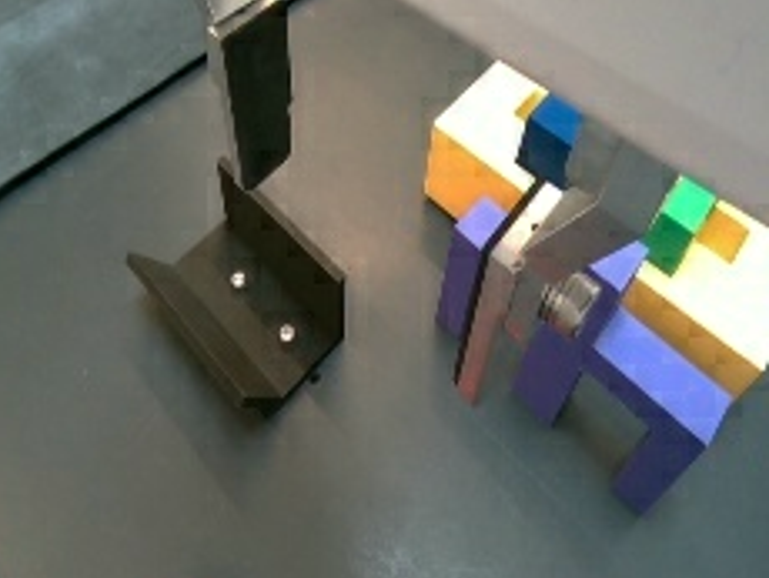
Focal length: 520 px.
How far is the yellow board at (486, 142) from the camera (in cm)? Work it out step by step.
Real size ≈ 6.0 cm
Opposite edges: (432, 135), (518, 147)
Apparent size = √((518 − 432)² + (147 − 135)²) = 87 px
Depth = focal length × real size ÷ apparent size = 520 × 6.0 ÷ 87 = 35.9 cm
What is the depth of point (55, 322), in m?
0.36
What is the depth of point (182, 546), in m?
0.30
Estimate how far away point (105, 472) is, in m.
0.32
